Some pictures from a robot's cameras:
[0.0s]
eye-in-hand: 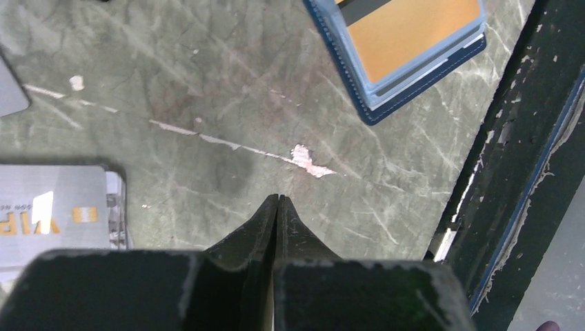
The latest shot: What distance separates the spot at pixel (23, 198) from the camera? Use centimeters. 14.6
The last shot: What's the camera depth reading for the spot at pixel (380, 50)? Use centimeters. 16.6
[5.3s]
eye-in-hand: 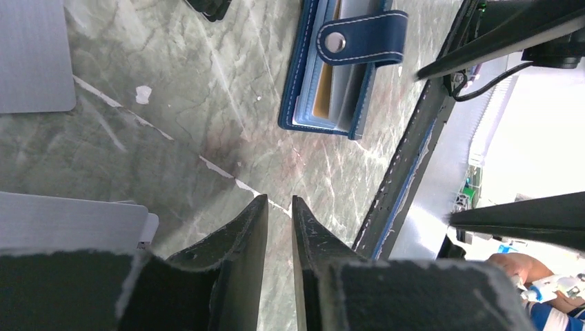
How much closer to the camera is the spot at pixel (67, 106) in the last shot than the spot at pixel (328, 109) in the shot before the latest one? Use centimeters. 9.2
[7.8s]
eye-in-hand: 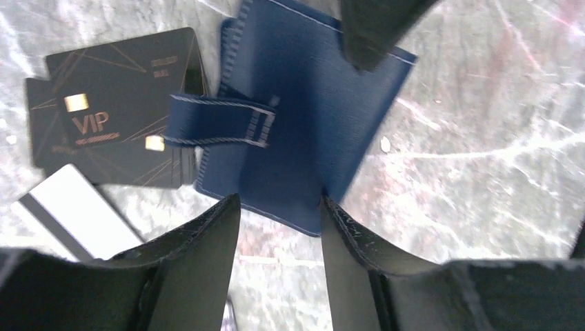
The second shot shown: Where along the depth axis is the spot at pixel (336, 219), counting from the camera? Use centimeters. 26.7
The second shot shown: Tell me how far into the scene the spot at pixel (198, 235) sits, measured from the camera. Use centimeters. 15.1
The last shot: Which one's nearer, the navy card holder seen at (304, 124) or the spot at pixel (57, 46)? navy card holder seen at (304, 124)
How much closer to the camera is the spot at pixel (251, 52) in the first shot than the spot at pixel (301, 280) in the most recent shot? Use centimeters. 3.7
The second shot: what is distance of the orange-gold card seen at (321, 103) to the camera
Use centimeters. 17.3
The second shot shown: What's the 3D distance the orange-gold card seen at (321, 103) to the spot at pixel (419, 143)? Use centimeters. 26.4
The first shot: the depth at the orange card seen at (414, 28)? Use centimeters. 16.8
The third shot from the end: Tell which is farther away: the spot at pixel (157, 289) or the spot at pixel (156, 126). spot at pixel (156, 126)
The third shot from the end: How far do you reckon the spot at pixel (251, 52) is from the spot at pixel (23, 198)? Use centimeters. 13.8
